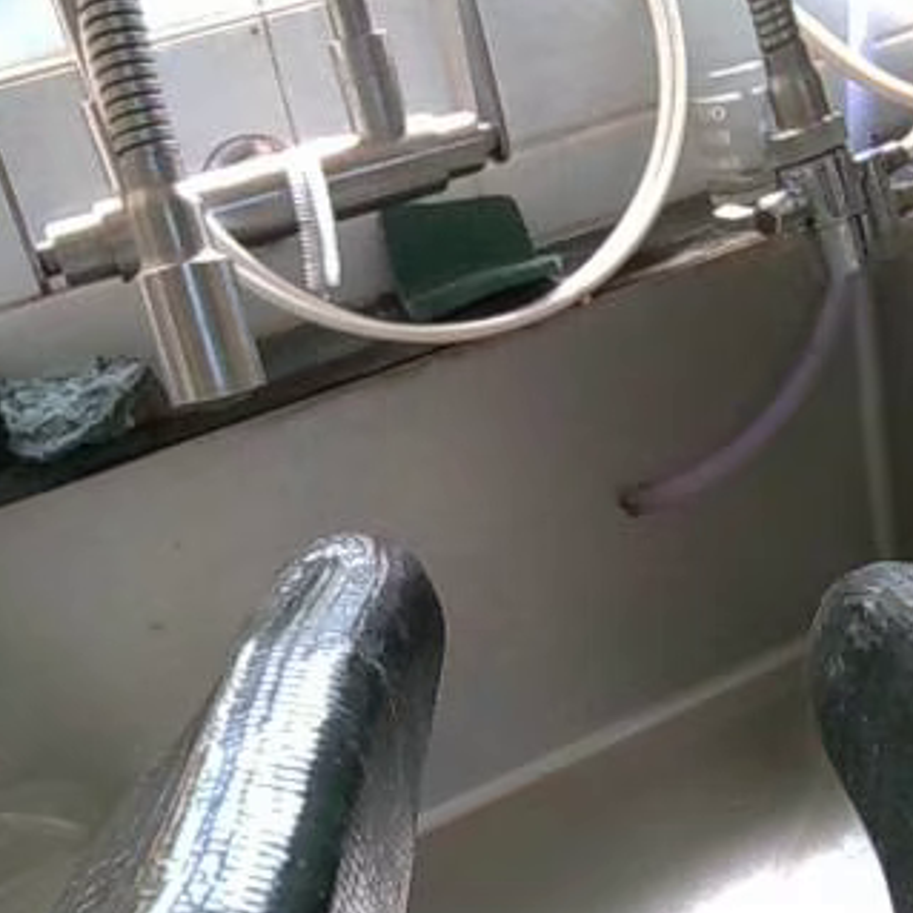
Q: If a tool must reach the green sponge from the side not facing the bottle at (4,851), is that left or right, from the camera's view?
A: Right.
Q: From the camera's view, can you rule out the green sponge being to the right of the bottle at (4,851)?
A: No.
